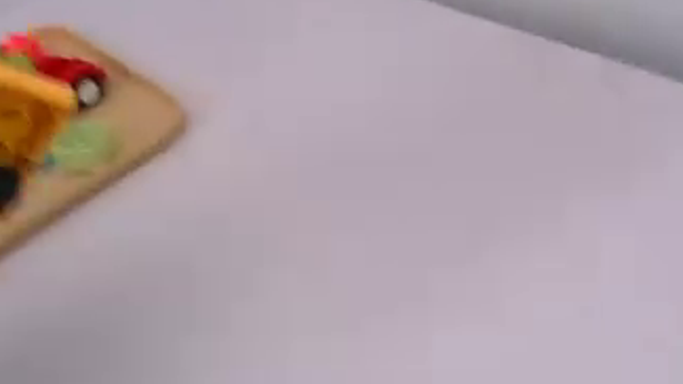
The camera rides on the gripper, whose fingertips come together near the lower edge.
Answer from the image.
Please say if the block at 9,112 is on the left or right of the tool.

left

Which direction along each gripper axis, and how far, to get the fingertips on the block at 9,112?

left: 8.8 centimetres, down: 4.5 centimetres, forward: 14.7 centimetres

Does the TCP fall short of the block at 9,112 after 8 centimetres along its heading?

yes

